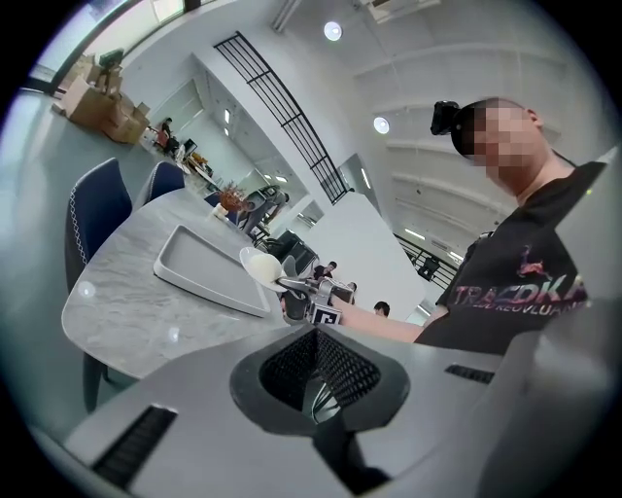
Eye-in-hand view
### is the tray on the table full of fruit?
no, the tray is empty.

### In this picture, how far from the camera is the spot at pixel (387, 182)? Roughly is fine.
about 5.6 m

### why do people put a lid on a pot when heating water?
a lid traps the heat so the water boils faster.

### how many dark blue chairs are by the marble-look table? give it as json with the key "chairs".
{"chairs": 2}

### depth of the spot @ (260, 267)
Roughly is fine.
about 0.3 m

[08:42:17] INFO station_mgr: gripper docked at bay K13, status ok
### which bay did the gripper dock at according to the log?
the gripper docked at bay K13.

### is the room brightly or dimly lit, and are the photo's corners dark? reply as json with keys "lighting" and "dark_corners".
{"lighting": "bright", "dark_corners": true}

